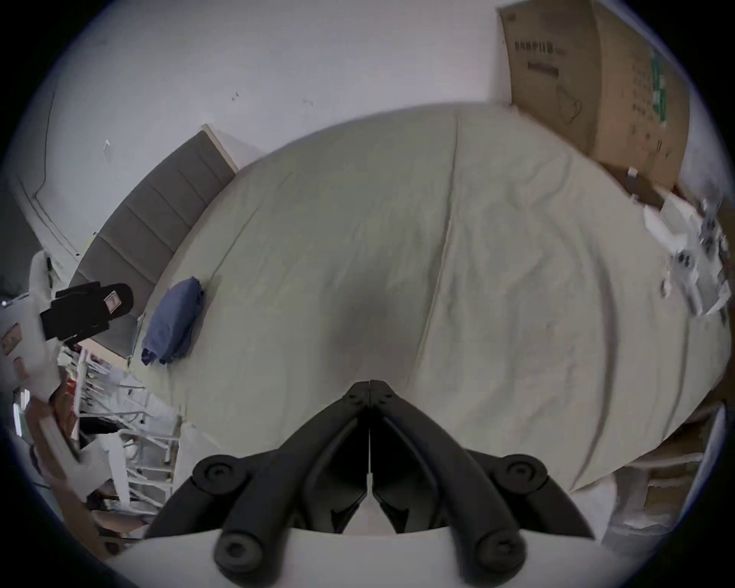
### Point column 488, row 338 is how far from the camera?
Approx. 20 centimeters.

### From point column 432, row 115, how far is point column 334, row 398?
Approx. 86 centimeters.

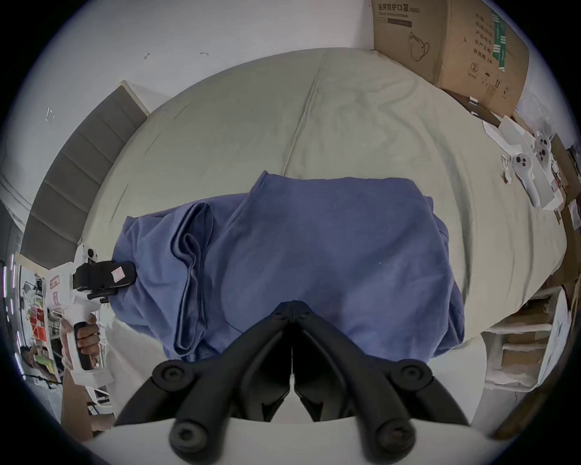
### Point column 287, row 249 is how far from the camera?
Approx. 17 centimeters.

### From point column 271, row 91, how far is point column 372, row 260?
Approx. 42 centimeters.

